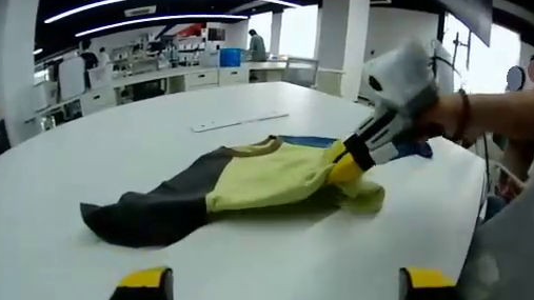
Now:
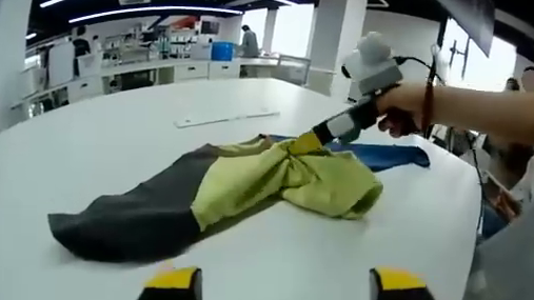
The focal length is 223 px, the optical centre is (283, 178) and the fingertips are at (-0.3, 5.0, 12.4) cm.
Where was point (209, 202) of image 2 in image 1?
[226, 198]
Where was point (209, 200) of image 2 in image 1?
[225, 196]
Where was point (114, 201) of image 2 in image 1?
[140, 197]
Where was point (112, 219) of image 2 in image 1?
[137, 210]
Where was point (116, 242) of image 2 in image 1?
[143, 230]
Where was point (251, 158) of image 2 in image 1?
[263, 157]
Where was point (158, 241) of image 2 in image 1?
[179, 232]
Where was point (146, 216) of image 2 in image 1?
[169, 209]
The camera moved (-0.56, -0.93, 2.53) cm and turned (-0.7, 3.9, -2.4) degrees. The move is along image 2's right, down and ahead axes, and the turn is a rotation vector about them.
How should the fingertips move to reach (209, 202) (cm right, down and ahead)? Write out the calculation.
Match in image 1: (226, 198)
Lens distortion: too large to triangulate
Depth ≈ 22.3 cm
Right of the camera ≈ -7.8 cm
Down from the camera ≈ 2.5 cm
Offset = (right, down, depth) − fingertips = (-7.8, 2.5, 22.3) − (-0.3, 5.0, 12.4) = (-7.5, -2.5, 9.9) cm
Would closing now pinch that exact spot? no
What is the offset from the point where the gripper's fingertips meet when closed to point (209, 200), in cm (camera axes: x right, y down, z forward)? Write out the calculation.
Match in image 1: (225, 196)
Lens distortion: small
Corrected for the turn = (225, 196) rotated by (0.7, -3.9, 2.4) degrees = (208, 191)
Disparity in y = 191 − 200 = -9 px, too small to triangulate
Depth ≈ 22.5 cm
Right of the camera ≈ -7.8 cm
Down from the camera ≈ 2.3 cm
Offset = (right, down, depth) − fingertips = (-7.8, 2.3, 22.5) − (-0.3, 5.0, 12.4) = (-7.5, -2.7, 10.1) cm
Would closing now pinch that exact spot? no
